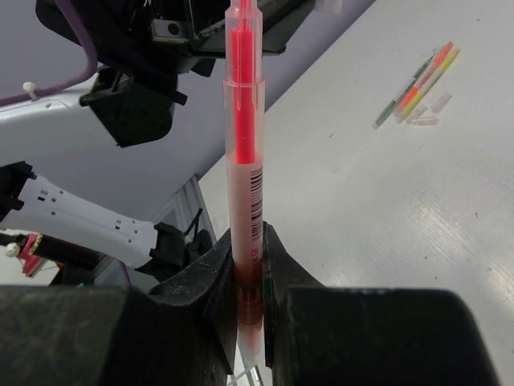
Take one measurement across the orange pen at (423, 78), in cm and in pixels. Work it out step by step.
Physical size ≈ 14.1 cm
Endpoints: (397, 113), (451, 42)
Size in the image = √((451 - 397)² + (113 - 42)²) = 89 px
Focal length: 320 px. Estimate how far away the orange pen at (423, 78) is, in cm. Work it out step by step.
Distance = focal length · physical size / size in the image = 320 · 14.1 / 89 = 50.7 cm
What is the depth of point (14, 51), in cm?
53.5
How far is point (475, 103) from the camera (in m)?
0.43
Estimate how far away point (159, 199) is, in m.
0.84
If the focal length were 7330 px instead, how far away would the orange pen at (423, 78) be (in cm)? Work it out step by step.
Distance = focal length · physical size / size in the image = 7330 · 14.1 / 89 = 1161.3 cm
